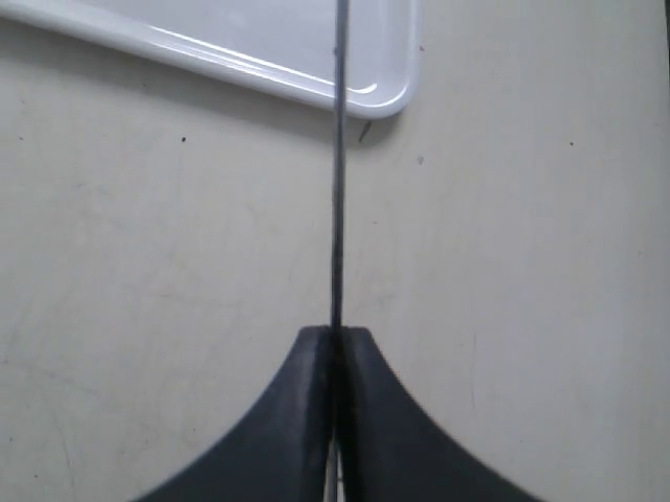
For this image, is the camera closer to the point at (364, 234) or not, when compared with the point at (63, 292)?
no
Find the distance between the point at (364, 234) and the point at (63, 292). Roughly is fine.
roughly 12 cm
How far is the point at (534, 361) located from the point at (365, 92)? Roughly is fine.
roughly 15 cm
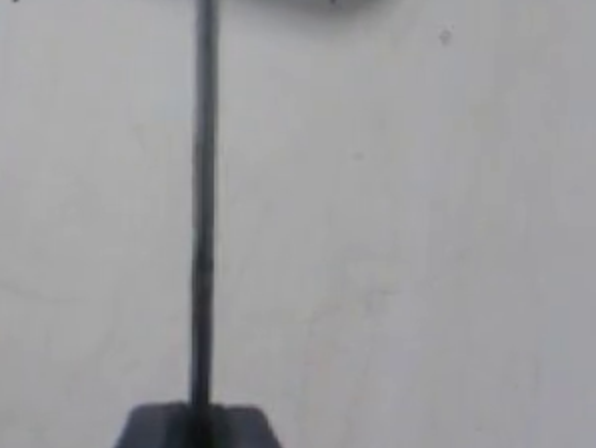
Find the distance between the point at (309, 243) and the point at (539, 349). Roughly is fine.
roughly 7 cm
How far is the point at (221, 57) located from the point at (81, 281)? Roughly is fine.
roughly 7 cm
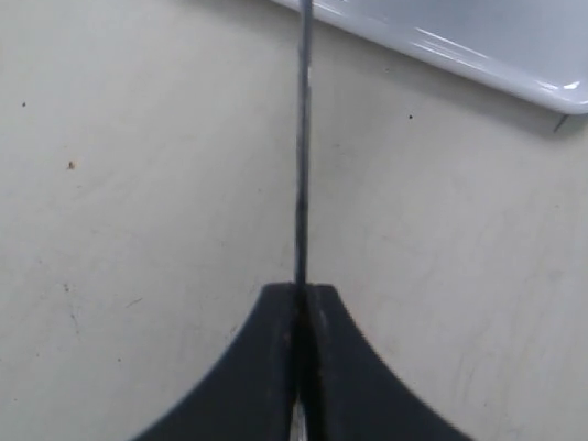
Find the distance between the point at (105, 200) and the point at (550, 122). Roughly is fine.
roughly 23 cm
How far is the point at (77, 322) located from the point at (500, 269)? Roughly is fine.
roughly 20 cm
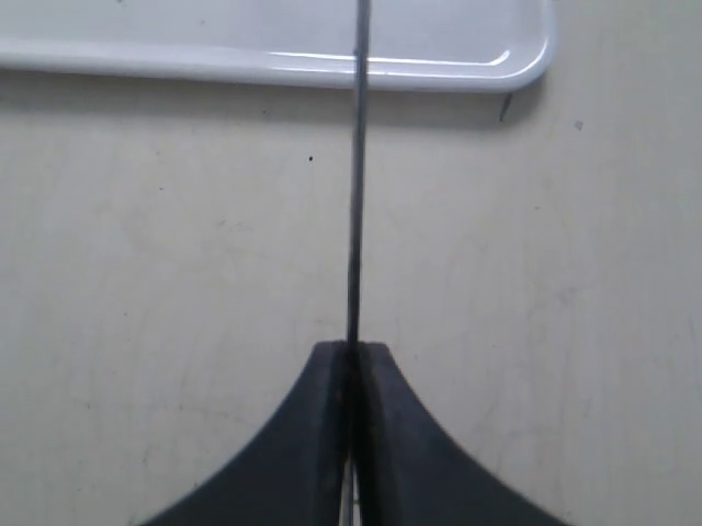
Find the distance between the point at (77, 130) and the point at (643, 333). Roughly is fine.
roughly 23 cm
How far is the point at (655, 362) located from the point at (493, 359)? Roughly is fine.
roughly 6 cm
